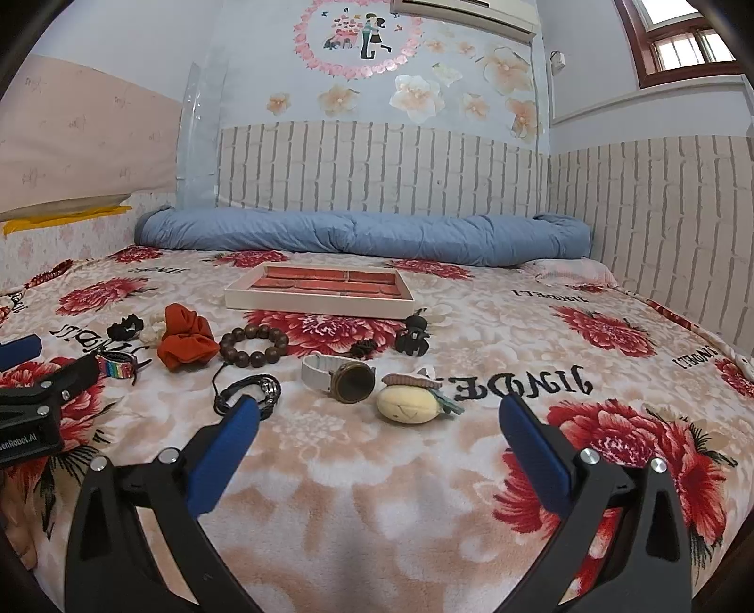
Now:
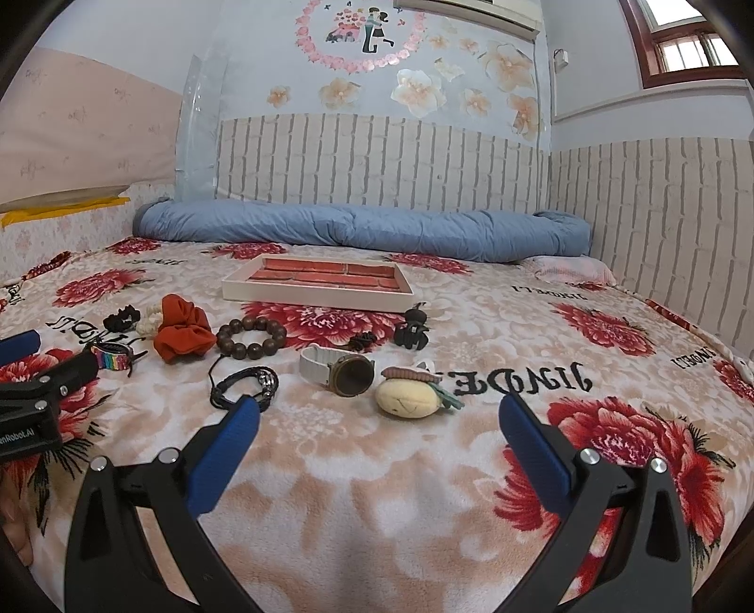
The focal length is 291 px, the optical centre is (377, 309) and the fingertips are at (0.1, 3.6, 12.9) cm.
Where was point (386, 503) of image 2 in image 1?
[388, 506]
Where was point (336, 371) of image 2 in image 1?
[337, 378]
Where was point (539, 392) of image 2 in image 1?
[539, 395]
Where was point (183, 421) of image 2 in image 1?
[188, 428]
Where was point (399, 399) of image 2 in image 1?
[399, 405]
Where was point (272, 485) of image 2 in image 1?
[276, 489]
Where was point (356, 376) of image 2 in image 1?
[358, 382]
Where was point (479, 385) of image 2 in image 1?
[479, 390]
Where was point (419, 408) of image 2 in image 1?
[419, 414]
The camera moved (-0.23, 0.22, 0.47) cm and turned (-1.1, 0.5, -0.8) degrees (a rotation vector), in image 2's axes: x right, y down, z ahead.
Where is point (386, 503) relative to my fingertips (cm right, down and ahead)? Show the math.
In image 1: (388, 506)
Lens distortion: too large to triangulate
Estimated depth ≈ 14.8 cm
Right of the camera ≈ 0.5 cm
Down from the camera ≈ 11.7 cm
From the fingertips = (right, down, depth) - fingertips = (0.5, 11.7, 14.8) - (0.1, 3.6, 12.9) = (0.4, 8.1, 1.9) cm
Would closing now pinch that exact spot? no
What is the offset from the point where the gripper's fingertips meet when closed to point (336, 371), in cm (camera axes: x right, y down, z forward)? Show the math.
In image 1: (337, 378)
Lens distortion: small
Without the rotation = (337, 378) rotated by (1.1, -0.5, 0.8) degrees = (334, 372)
Disparity in x = 334 - 336 = -2 px, too small to triangulate
Estimated depth ≈ 26.3 cm
Right of the camera = (x - centre x) * depth / focal length = (336 - 377) * 26.3 / 291 = -3.7 cm
Down from the camera = (y - centre y) * depth / focal length = (371 - 309) * 26.3 / 291 = 5.6 cm
From the fingertips = (right, down, depth) - fingertips = (-3.7, 5.6, 26.3) - (0.1, 3.6, 12.9) = (-3.8, 2.0, 13.4) cm
Would closing now pinch that exact spot? no
